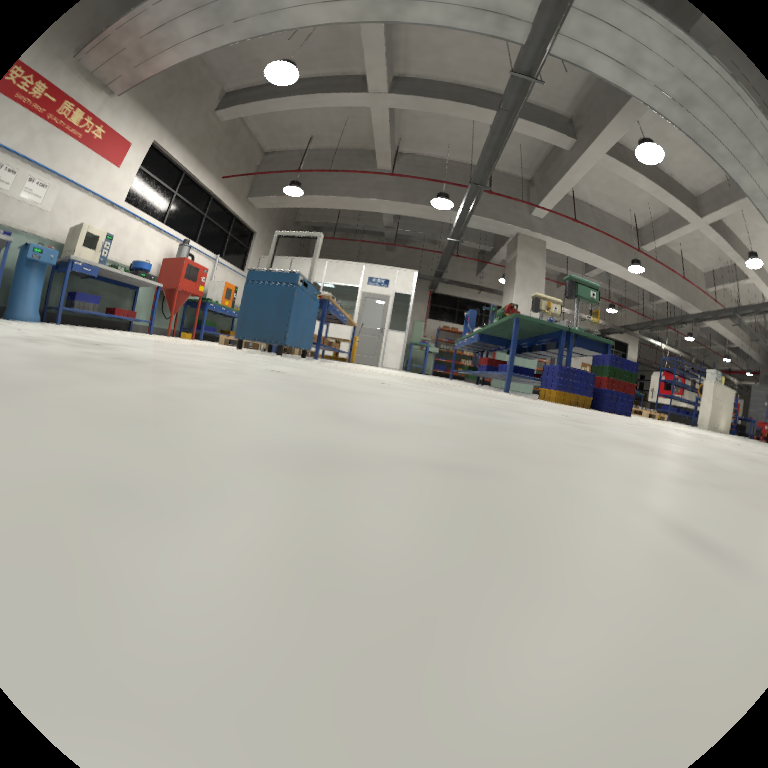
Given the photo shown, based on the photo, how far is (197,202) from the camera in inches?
184.10

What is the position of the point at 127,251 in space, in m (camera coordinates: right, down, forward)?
(-4.284, -2.213, 3.246)

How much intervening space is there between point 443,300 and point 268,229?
748.3 centimetres

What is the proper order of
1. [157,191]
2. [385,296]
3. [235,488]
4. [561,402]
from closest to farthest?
1. [235,488]
2. [561,402]
3. [157,191]
4. [385,296]

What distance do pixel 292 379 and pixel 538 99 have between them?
6.773 meters

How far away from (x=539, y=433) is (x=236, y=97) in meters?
7.723

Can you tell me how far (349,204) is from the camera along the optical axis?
6.523m

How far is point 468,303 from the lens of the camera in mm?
11933

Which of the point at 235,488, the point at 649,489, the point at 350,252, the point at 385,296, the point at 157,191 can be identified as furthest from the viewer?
the point at 350,252

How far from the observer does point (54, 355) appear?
0.261 metres

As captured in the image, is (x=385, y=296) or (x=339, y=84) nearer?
(x=339, y=84)

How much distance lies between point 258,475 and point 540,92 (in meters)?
6.844

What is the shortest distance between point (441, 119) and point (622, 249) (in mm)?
6016

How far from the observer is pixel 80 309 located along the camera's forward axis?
2304 mm

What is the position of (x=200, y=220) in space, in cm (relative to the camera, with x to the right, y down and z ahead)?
(-410.8, -366.0, 500.3)

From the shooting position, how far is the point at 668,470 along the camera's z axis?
8.63 inches

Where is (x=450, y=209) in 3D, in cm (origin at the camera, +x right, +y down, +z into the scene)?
(158.3, -415.5, 606.2)

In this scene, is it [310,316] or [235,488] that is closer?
[235,488]

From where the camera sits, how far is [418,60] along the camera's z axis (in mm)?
2954

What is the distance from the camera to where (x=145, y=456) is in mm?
104

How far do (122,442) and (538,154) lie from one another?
8116mm

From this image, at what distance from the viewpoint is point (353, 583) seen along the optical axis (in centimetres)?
6.7
